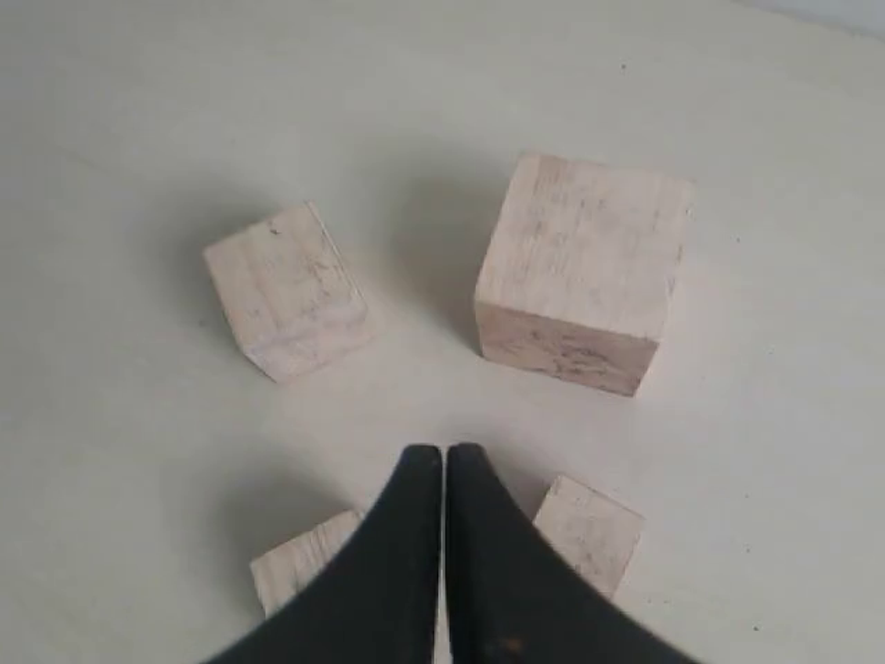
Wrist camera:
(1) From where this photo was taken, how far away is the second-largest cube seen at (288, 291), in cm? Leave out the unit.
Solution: 31
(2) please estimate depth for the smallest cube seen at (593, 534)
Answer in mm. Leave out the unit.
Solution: 275
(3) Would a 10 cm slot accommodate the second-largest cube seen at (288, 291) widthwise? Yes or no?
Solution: Yes
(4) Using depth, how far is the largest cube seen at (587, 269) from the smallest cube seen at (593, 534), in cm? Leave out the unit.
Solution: 11
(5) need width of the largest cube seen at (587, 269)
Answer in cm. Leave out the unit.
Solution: 8
